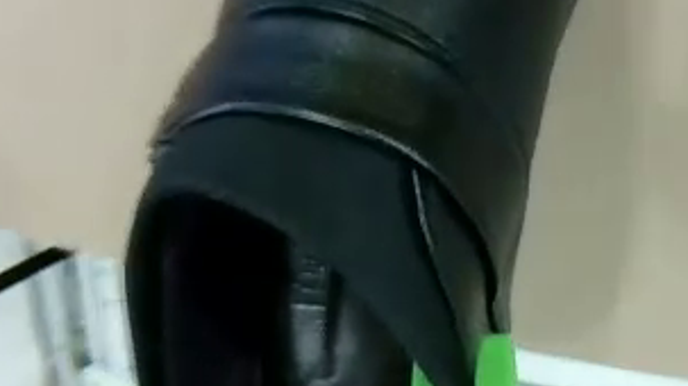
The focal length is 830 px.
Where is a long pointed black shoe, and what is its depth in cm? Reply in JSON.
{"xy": [328, 228], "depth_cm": 13.0}
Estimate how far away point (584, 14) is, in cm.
30.0
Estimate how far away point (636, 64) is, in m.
0.299
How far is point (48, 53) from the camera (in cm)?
39.5
